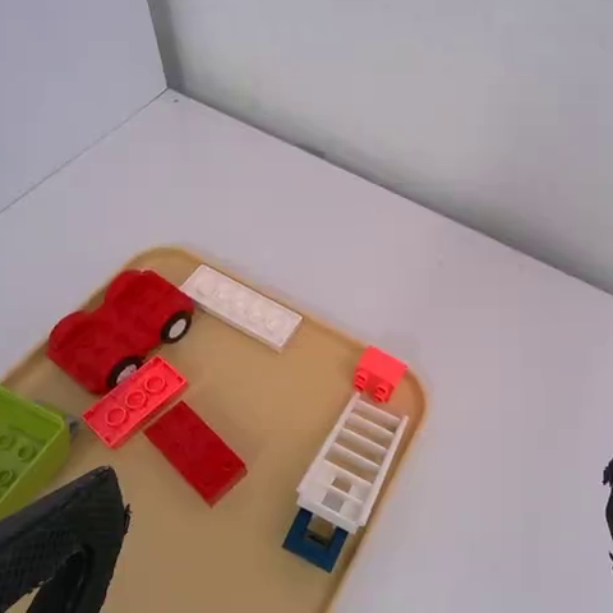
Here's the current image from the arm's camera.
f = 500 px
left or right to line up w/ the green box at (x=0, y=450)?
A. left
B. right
A.
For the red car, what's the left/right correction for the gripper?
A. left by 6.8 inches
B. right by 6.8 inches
A.
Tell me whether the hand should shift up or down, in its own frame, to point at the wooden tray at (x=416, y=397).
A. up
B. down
B.
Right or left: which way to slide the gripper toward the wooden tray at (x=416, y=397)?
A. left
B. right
B.
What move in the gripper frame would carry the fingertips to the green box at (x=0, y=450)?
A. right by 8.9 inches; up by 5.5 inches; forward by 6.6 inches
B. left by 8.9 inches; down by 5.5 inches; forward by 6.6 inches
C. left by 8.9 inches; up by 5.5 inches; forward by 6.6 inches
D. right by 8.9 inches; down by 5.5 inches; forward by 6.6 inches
B.
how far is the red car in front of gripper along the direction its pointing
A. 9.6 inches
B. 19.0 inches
A.
